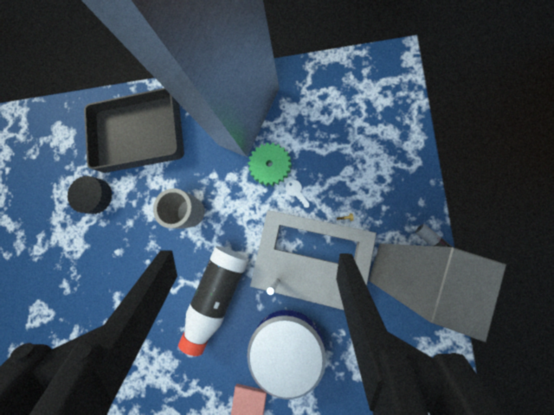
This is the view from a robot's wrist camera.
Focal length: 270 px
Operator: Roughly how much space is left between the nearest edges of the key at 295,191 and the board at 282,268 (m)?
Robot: 0.014
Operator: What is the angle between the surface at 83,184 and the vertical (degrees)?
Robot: 90
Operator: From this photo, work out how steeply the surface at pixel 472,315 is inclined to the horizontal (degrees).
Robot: 0
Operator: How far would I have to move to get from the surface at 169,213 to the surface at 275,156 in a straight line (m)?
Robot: 0.150
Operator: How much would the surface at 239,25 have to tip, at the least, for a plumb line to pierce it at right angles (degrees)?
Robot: 90
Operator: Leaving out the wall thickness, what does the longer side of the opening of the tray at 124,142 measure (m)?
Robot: 0.121
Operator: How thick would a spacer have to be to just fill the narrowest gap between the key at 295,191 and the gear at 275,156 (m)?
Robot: 0.005
